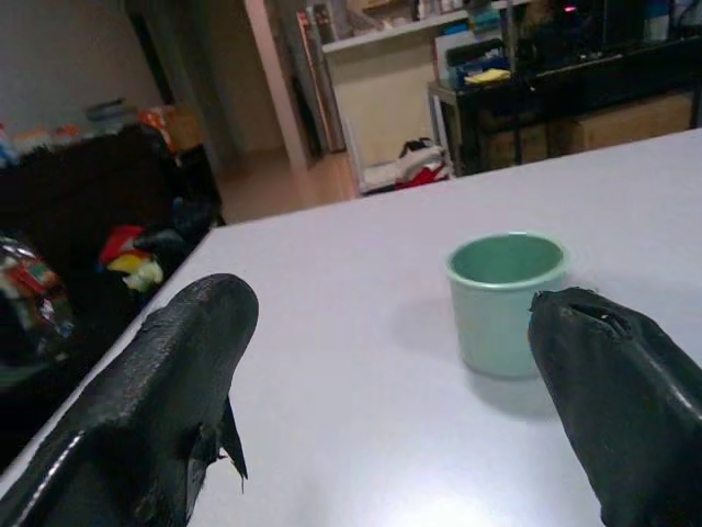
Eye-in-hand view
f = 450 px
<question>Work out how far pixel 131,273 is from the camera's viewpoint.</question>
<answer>Approx. 1311 mm.</answer>
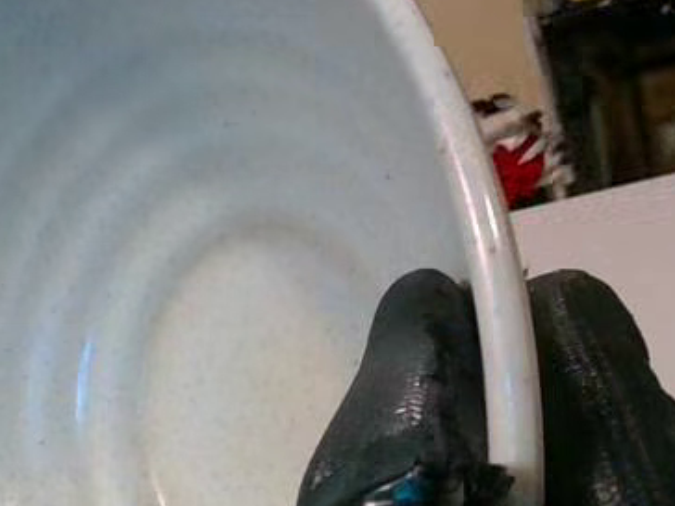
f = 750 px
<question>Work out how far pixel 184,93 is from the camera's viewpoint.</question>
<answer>Approx. 137 mm.</answer>
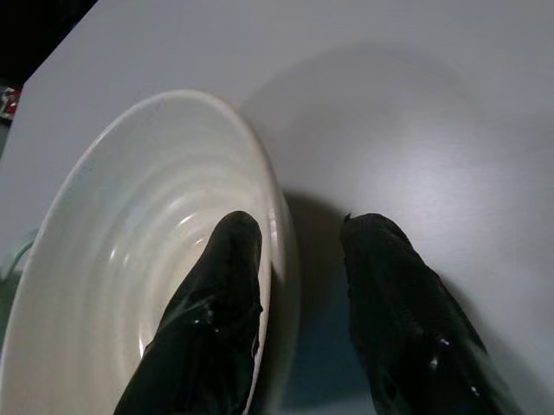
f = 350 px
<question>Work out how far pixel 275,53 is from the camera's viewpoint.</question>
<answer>Approx. 206 mm.</answer>
